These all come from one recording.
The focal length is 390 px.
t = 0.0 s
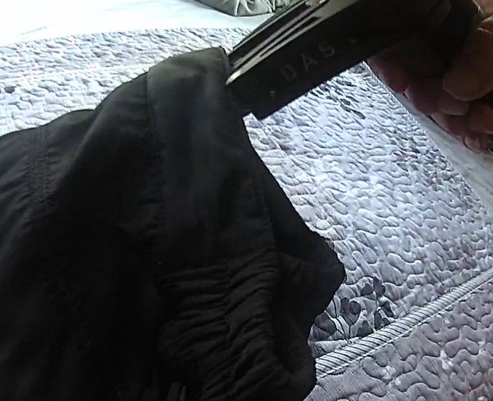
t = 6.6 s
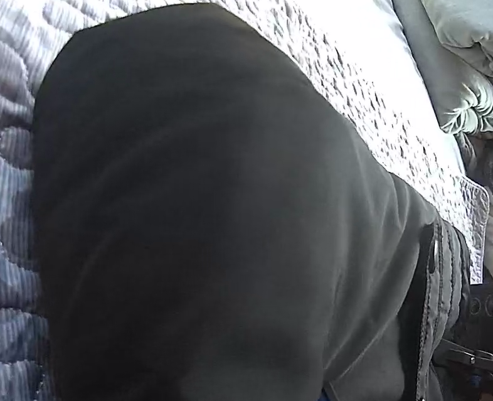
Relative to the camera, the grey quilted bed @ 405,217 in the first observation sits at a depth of 48 cm.
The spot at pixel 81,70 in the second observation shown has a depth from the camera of 11 cm.
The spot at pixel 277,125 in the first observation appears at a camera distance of 53 cm.
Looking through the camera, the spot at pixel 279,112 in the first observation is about 56 cm away.
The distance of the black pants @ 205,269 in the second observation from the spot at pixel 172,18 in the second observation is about 8 cm.
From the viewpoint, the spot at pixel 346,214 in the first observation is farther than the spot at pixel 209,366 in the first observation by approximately 34 cm.
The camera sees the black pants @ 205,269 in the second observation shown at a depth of 8 cm.
